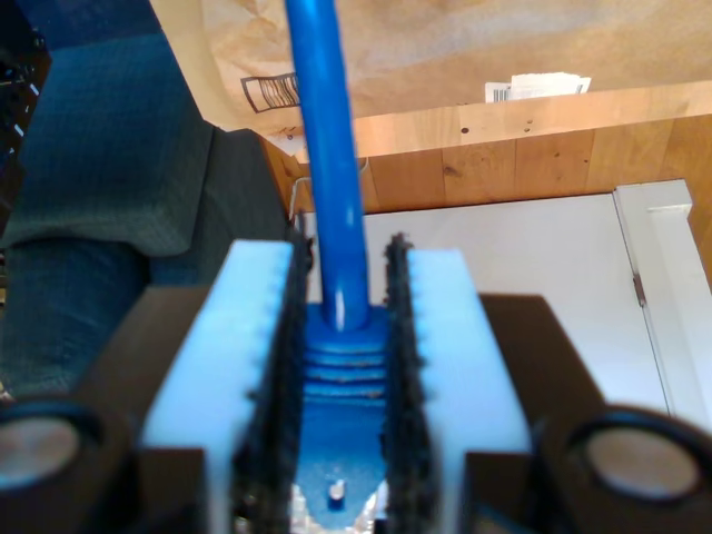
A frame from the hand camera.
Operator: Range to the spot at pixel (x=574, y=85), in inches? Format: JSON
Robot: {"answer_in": 20.1}
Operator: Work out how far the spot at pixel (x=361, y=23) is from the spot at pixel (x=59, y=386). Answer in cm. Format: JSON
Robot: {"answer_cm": 76.1}
